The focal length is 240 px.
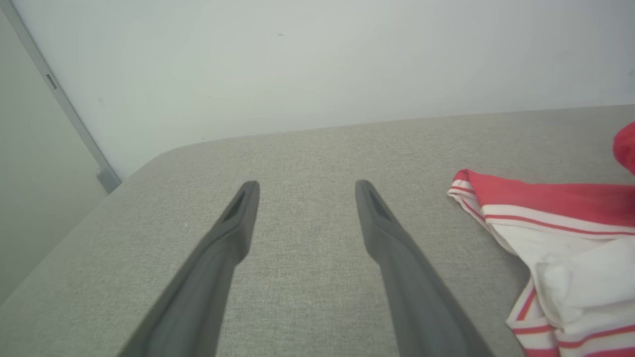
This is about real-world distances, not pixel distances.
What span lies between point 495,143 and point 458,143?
4.8cm

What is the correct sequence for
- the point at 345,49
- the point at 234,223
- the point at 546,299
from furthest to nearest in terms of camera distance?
the point at 345,49 → the point at 546,299 → the point at 234,223

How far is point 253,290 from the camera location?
0.201 meters

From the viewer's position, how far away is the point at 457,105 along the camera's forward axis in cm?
60.5

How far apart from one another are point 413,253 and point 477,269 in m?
0.171

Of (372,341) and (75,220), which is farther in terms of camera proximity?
(75,220)

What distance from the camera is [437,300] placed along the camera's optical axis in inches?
2.21

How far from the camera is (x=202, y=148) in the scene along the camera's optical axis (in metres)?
0.472

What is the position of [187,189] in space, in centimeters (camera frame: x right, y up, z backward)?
(-18.4, -2.6, -34.1)

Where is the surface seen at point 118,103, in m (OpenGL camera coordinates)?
(-0.541, 0.184, -0.640)

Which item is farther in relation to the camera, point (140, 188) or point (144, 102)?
point (144, 102)

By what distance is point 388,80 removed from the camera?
0.578 metres

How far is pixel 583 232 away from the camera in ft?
0.608

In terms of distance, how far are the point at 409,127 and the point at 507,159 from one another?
0.160m

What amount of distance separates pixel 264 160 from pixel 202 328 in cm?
32.3

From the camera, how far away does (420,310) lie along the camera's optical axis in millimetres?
56

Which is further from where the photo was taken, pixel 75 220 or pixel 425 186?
pixel 75 220

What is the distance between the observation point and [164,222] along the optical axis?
28.7cm

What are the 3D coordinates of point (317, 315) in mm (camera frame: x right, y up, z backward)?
(0, -109, -181)

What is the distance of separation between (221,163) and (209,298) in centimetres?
35.4

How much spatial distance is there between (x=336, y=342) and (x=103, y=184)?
0.889 m

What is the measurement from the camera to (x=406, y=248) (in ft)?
0.227

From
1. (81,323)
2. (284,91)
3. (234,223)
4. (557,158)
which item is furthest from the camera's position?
(284,91)
